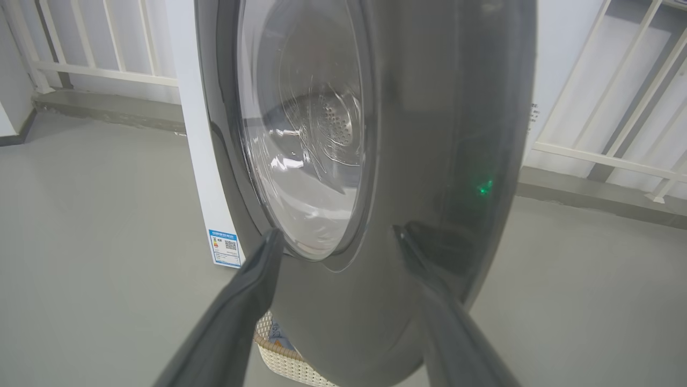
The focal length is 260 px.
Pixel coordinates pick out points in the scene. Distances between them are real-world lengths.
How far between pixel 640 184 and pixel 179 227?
198.5 cm

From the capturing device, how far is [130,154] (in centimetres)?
103.2

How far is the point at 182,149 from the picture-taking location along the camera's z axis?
44.16 inches

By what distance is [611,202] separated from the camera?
3.737ft

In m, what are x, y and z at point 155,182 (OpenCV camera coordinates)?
(-0.637, -0.023, 0.895)

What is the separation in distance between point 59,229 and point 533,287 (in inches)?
50.43

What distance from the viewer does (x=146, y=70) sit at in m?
1.091

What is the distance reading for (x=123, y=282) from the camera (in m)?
0.572

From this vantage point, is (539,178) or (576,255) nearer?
(576,255)

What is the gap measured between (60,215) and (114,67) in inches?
29.18

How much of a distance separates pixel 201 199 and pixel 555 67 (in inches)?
24.68

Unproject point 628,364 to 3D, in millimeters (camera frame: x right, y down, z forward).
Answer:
(635, 387, 545)

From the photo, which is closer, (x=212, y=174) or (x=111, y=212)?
(x=212, y=174)

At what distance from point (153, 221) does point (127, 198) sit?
15.9cm

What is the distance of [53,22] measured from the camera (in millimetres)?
1032

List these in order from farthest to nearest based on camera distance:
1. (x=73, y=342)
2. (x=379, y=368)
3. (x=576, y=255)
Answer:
(x=576, y=255)
(x=73, y=342)
(x=379, y=368)

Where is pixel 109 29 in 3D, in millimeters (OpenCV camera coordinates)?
(-939, -646, 1016)

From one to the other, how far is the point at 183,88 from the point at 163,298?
0.436 metres

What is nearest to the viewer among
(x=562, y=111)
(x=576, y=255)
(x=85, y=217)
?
(x=85, y=217)

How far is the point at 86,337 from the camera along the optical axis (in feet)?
1.526

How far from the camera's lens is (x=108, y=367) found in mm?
432

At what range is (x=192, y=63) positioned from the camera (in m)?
0.388

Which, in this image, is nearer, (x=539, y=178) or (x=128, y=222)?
(x=128, y=222)
